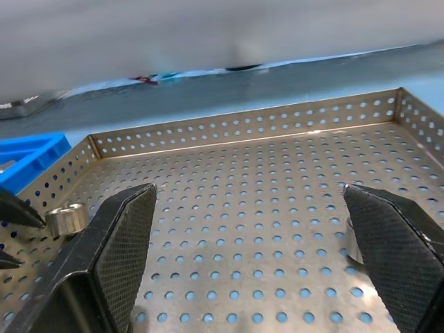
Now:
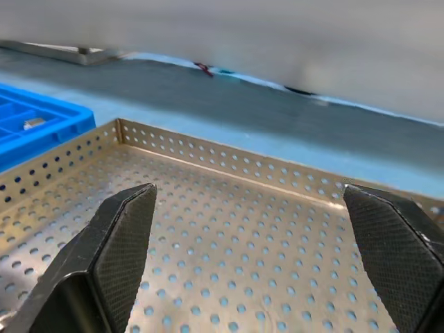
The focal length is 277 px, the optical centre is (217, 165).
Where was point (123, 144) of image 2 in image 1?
[102, 159]
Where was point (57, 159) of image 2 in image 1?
[46, 185]
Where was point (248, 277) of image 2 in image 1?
[270, 204]
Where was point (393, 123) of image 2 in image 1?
[329, 64]
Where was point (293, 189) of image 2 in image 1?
[274, 133]
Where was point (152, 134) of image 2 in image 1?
[128, 137]
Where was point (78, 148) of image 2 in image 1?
[63, 170]
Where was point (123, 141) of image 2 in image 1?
[101, 156]
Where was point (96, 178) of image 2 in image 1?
[92, 191]
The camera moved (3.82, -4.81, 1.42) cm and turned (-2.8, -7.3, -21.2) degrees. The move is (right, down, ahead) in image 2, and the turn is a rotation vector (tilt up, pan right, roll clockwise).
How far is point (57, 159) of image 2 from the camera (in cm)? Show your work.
Match in image 1: (46, 185)
Lens distortion: small
With the camera's turn undone = (46, 185) rotated by (2.8, 7.3, 21.2) degrees = (97, 118)
Shift in y = 118 − 159 = -41 px
Pixels from centre = 118 − 165 = -47 px
Depth = (focal length × move down − pixels from centre × move ahead) / shift = (277 × (-4.81) − (-47) × 1.42) / (-41) = (-1332.37 − (-66.74)) / (-41) = -1265.63 / (-41) = 30.9 cm
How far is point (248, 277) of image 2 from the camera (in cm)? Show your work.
Match in image 1: (270, 204)
Lens distortion: small
With the camera's turn undone = (270, 204) rotated by (2.8, 7.3, 21.2) degrees = (290, 215)
Shift in y = 215 − 277 = -62 px
Pixels from centre = 215 − 165 = 50 px
Depth = (focal length × move down − pixels from centre × move ahead) / shift = (277 × (-4.81) − 50 × 1.42) / (-62) = (-1332.37 − 71) / (-62) = -1403.37 / (-62) = 22.6 cm
